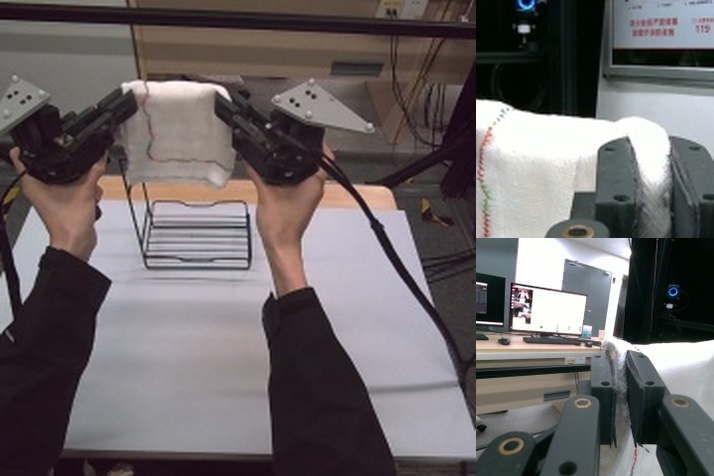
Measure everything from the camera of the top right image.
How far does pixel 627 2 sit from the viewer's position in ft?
5.26

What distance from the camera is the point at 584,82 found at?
1528 millimetres

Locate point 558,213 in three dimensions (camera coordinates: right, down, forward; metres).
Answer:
(-0.014, 0.038, 0.158)

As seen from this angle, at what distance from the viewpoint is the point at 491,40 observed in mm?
1452

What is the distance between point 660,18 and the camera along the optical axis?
1509 millimetres

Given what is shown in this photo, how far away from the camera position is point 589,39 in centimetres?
147.8

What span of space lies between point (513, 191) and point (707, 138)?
1.34m

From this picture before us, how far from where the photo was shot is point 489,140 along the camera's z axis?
0.18 m

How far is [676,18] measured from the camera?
1461 millimetres

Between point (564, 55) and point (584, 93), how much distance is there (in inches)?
6.54

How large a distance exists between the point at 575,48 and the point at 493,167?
4.425ft

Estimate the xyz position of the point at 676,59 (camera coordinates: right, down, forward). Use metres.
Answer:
(0.307, -0.222, 1.478)

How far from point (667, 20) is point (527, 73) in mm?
571

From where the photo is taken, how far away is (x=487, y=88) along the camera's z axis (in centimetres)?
147.3

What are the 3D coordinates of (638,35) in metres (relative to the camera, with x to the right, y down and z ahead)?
(0.176, -0.330, 1.588)

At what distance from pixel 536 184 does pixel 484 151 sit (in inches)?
1.24

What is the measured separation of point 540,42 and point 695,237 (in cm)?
149.7

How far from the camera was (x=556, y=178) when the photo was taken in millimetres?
156
